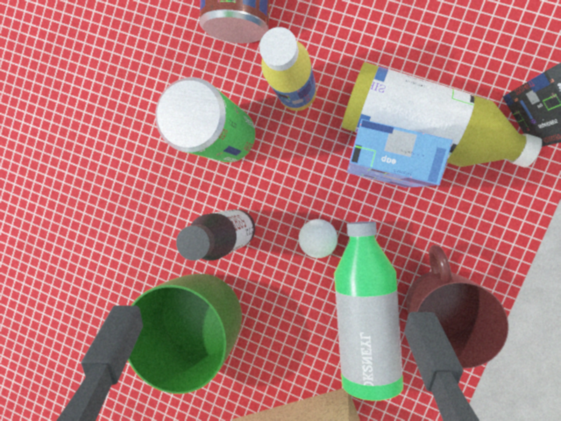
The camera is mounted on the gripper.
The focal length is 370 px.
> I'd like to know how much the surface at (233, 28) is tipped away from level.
90 degrees
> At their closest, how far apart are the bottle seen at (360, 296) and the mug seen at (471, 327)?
1cm
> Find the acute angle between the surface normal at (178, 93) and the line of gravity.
0 degrees
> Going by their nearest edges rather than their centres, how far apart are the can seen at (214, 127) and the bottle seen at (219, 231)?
6cm
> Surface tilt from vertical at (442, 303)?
90 degrees
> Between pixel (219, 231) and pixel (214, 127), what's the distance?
9cm
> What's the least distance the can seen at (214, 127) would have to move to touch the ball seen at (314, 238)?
11cm
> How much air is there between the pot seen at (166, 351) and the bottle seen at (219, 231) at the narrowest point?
4cm
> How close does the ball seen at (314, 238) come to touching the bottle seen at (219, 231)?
6cm
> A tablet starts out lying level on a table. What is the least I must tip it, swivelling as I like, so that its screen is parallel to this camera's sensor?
10 degrees
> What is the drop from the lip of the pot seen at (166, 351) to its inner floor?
8cm
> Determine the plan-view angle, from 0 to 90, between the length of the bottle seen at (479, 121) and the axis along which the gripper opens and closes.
18 degrees
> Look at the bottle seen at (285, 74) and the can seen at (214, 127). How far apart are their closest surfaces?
4cm
